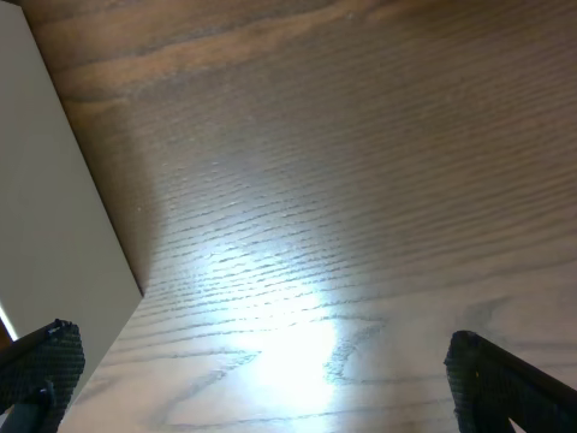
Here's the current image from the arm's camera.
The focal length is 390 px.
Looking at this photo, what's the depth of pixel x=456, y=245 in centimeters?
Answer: 24.3 centimetres
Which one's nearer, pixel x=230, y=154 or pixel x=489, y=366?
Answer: pixel x=489, y=366
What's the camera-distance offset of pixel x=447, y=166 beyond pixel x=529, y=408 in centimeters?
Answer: 15.7 centimetres
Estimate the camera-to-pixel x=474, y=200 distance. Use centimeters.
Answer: 23.4 centimetres
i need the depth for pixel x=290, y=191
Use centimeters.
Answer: 23.2 centimetres
